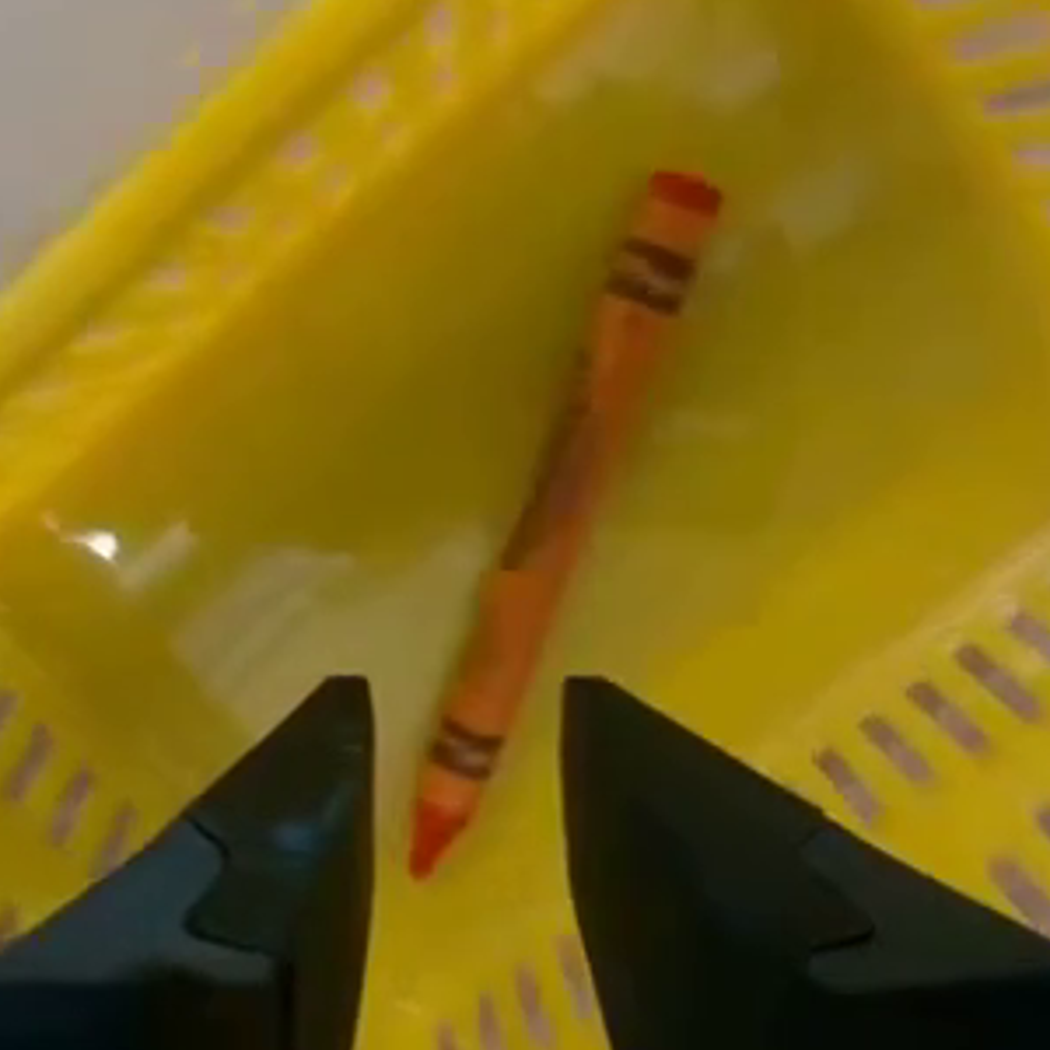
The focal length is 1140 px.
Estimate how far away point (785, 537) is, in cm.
14.1
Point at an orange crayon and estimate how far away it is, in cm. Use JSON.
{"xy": [652, 271], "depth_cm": 12.8}
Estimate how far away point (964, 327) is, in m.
0.13
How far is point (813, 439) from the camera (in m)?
0.14
